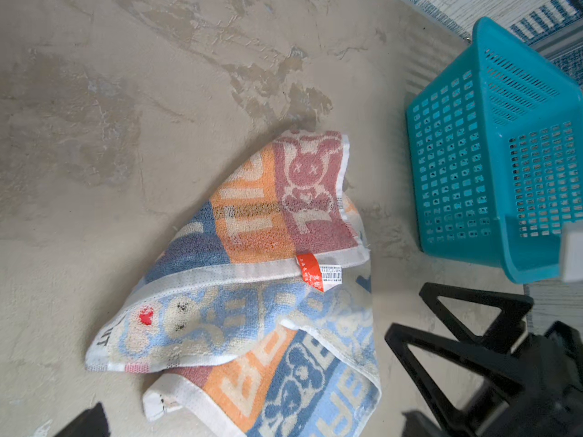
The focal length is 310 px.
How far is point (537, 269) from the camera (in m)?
0.330
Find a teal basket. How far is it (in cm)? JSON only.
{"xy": [506, 145], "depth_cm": 54.8}
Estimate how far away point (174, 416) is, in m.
0.230
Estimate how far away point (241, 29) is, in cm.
29.1
